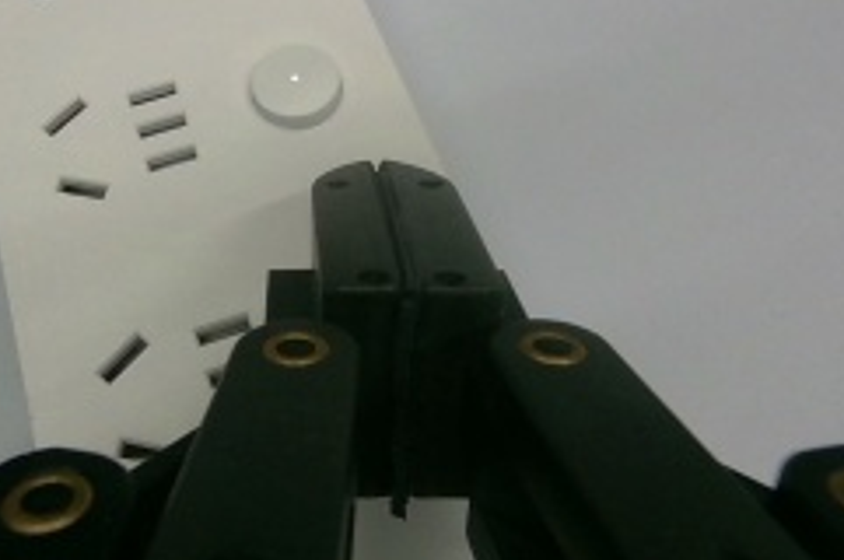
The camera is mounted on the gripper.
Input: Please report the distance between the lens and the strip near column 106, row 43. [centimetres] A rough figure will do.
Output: Somewhere near 13 centimetres.
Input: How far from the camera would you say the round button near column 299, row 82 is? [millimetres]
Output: I'd estimate 126 millimetres.
